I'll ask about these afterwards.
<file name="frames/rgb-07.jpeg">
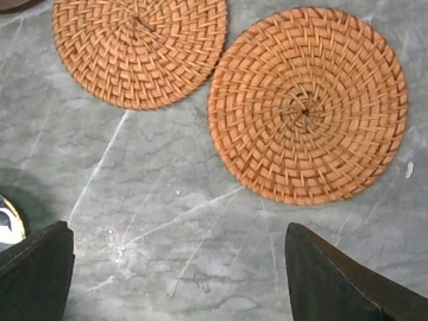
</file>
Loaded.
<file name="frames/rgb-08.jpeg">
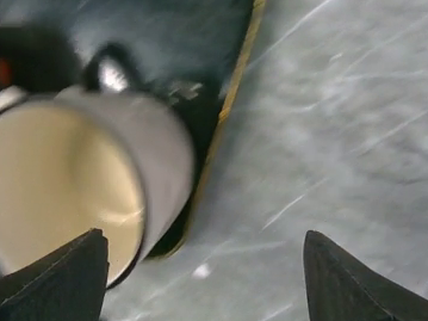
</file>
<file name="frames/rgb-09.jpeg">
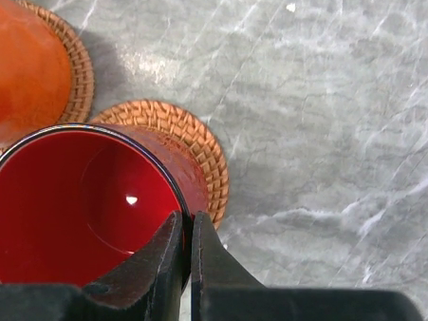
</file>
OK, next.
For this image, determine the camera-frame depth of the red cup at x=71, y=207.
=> 7.6 inches
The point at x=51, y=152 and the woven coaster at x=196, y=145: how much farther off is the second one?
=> 2.7 inches
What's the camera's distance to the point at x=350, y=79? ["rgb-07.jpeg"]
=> 10.0 inches
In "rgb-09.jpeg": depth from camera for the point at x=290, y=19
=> 8.8 inches
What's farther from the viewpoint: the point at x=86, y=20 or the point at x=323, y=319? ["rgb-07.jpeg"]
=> The point at x=86, y=20
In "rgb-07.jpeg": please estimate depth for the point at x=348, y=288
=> 3.6 inches
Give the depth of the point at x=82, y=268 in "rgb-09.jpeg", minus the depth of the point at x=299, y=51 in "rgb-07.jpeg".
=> -2.9 inches
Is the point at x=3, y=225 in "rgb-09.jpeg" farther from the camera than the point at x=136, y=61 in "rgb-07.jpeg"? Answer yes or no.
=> No
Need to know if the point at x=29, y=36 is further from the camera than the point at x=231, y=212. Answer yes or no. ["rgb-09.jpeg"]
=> No
